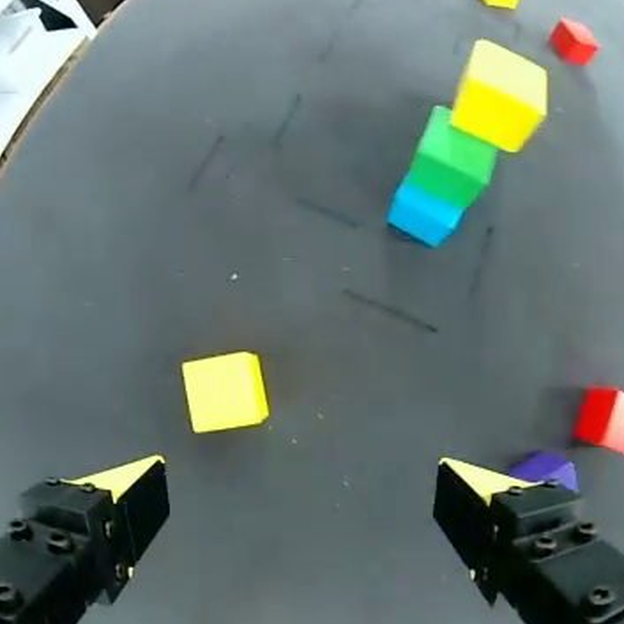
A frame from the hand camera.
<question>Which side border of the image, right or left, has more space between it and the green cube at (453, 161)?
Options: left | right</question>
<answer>left</answer>
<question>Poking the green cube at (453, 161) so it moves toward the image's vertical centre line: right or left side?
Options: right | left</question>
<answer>right</answer>
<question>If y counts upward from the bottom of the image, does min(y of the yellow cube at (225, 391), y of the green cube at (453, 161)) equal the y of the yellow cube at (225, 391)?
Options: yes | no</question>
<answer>yes</answer>
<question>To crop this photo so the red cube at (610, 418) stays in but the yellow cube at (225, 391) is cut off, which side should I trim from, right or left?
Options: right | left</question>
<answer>left</answer>
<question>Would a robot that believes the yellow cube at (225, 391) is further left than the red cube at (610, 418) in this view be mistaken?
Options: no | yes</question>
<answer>no</answer>
